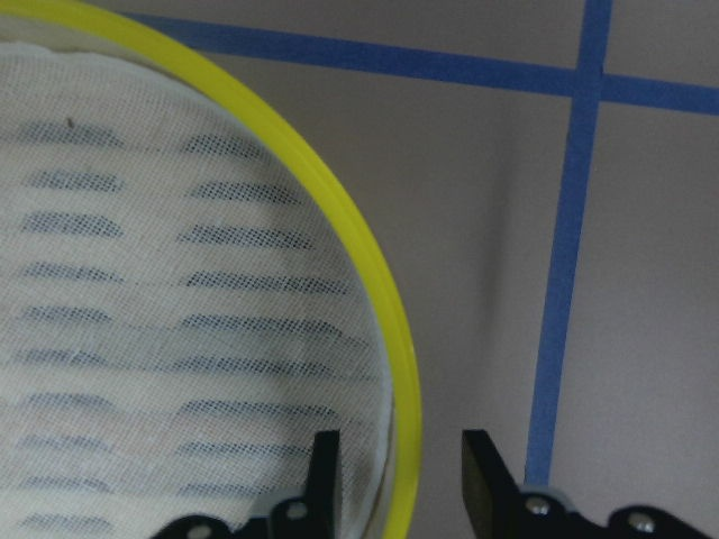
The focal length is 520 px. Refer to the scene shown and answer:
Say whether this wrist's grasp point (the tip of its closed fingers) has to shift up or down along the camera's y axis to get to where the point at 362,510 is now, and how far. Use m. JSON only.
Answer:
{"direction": "down", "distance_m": 0.027}

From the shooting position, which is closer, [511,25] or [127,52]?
[127,52]

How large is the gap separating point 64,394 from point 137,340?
0.031 m

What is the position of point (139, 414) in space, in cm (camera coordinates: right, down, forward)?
(-7.7, 5.0, 17.5)

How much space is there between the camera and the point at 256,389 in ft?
0.580

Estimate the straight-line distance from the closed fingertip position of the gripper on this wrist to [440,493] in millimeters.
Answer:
52

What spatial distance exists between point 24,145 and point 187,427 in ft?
0.341

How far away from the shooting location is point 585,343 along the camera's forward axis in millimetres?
197

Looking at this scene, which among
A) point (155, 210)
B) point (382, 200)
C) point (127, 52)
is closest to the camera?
point (127, 52)

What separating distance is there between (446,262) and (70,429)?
143 millimetres

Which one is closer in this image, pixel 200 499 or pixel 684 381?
pixel 200 499

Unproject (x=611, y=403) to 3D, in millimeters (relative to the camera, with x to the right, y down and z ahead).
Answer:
(94, 53, 199)

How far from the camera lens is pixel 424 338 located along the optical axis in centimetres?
19.4

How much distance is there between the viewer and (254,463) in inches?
6.99

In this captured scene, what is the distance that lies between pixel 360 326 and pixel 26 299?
0.362 ft

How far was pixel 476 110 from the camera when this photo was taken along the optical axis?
7.34 inches

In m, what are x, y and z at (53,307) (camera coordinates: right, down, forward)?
(-0.103, 0.014, 0.170)

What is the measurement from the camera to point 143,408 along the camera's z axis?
0.175 m

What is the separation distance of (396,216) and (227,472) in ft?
0.350

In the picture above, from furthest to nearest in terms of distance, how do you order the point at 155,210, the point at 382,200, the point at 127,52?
1. the point at 382,200
2. the point at 155,210
3. the point at 127,52

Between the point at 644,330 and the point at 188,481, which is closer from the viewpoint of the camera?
the point at 188,481

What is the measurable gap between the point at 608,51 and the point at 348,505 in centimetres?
18.8

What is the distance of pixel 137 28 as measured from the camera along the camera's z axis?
13.7cm

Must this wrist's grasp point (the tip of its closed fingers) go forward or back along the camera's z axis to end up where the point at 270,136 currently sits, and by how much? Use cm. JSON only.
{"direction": "back", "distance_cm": 1.9}

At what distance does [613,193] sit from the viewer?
0.191 metres

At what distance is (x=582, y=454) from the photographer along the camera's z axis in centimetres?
20.1

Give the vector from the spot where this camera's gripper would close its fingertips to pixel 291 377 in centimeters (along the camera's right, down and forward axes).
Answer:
(-3.6, -2.2, 1.6)
